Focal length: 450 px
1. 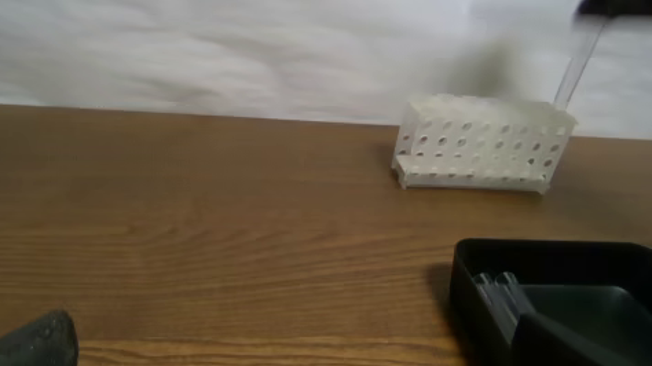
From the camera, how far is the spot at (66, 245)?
36 cm
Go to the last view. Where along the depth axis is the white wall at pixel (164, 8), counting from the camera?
54 cm
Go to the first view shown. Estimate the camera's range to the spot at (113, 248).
36 cm
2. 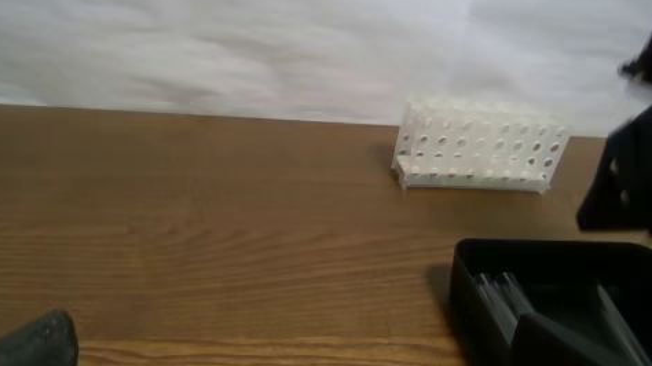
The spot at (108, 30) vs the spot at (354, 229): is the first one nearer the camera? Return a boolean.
false
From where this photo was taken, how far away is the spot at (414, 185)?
52 cm
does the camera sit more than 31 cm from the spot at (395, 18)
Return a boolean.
true
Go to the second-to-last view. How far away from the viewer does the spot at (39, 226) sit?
37 cm
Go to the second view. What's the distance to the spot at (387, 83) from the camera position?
64 cm
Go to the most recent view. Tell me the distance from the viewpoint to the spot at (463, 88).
66 cm
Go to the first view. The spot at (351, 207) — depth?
47 cm
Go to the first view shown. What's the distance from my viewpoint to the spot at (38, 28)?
53 cm
